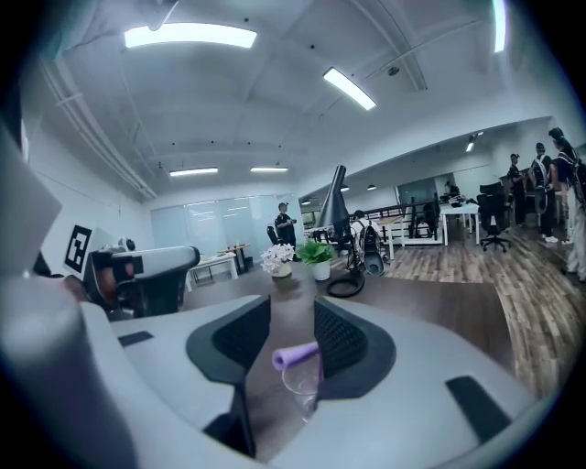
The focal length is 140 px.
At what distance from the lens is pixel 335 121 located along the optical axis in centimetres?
313.5

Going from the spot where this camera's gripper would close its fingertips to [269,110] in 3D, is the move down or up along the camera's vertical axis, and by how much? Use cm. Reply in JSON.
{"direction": "up", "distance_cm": 290.7}

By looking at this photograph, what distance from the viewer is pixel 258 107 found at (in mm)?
2429

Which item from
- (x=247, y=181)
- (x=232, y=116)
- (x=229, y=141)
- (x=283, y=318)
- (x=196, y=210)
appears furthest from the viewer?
(x=247, y=181)

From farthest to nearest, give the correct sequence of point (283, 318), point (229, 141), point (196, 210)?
1. point (196, 210)
2. point (229, 141)
3. point (283, 318)

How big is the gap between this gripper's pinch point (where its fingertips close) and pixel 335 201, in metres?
0.498

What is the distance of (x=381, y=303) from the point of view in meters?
0.381

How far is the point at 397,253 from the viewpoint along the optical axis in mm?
2566

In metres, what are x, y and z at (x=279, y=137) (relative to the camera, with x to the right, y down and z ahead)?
(-0.405, -2.921, 3.767)

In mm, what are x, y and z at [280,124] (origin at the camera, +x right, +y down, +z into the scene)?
(-328, -2914, 3149)

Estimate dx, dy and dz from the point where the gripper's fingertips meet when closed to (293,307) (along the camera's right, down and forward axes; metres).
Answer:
(0.009, 0.230, 0.380)

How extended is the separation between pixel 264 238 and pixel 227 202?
181.0cm

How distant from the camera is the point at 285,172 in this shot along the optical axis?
5575 mm

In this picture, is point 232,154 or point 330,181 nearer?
point 232,154

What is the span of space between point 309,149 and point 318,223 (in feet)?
17.022

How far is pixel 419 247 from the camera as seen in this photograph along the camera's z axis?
2452 mm

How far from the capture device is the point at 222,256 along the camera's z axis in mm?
2270

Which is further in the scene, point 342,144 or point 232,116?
point 342,144

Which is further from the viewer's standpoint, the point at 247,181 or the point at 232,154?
the point at 247,181

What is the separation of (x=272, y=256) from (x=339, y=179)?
1.712 feet

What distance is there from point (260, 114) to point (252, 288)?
3.726 metres

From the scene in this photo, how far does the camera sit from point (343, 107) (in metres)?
2.597

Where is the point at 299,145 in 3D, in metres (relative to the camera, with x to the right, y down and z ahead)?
(0.244, -3.045, 4.345)

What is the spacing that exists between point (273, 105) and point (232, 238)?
397.9 centimetres

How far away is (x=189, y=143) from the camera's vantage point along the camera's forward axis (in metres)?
2.834

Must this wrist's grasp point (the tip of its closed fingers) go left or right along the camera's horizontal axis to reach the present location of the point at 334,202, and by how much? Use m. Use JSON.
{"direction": "right", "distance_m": 0.174}

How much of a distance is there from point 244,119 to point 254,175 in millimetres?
2319
